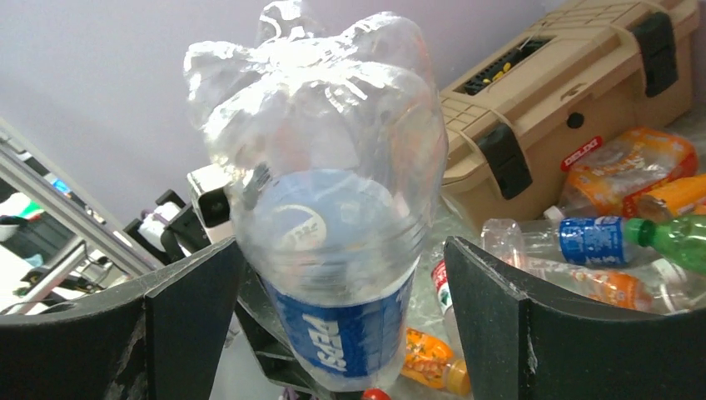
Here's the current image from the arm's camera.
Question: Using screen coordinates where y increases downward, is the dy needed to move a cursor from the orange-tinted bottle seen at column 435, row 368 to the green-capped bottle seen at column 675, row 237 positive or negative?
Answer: Negative.

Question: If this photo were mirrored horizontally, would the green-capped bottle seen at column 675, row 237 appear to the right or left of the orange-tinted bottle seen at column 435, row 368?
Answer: Left.

